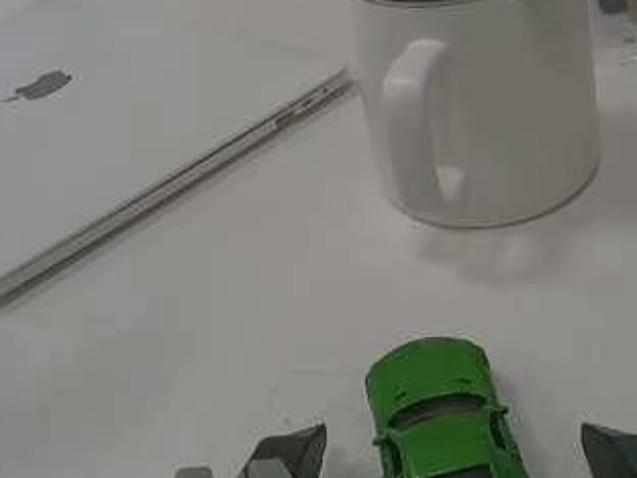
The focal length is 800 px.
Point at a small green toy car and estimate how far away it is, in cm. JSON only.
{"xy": [448, 438], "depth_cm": 20.9}
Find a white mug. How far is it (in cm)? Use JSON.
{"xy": [476, 58], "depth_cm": 26.4}
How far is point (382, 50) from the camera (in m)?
0.27
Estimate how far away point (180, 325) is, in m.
0.29
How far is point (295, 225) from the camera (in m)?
0.33
